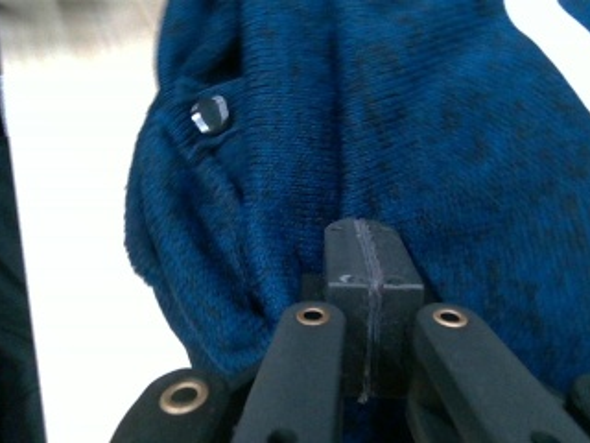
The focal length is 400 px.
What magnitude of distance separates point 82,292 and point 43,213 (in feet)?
0.148

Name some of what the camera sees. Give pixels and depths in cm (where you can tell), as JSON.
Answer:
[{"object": "small clear button", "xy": [209, 113]}, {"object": "knit", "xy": [480, 167], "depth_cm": 10.9}]

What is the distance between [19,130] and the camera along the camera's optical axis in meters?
0.197

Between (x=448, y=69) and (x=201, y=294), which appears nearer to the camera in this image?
(x=201, y=294)

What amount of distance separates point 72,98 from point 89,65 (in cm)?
2.5

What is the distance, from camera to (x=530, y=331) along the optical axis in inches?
3.49

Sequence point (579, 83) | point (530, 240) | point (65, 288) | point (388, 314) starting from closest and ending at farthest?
point (388, 314) → point (530, 240) → point (579, 83) → point (65, 288)

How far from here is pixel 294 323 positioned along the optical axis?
0.066m

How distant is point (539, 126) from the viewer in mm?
112

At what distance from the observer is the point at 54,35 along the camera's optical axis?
0.785ft

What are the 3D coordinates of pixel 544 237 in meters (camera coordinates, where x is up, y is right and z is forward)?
(-0.004, 0.061, 0.095)

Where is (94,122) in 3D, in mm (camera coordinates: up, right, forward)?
(46, -93, 190)

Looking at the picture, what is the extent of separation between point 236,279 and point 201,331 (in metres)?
0.014

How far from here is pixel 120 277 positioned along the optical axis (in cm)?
14.3

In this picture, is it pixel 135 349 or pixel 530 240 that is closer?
pixel 530 240

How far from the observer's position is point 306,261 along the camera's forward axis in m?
0.102

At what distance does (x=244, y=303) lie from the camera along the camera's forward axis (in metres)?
0.097

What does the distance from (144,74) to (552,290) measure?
0.647ft
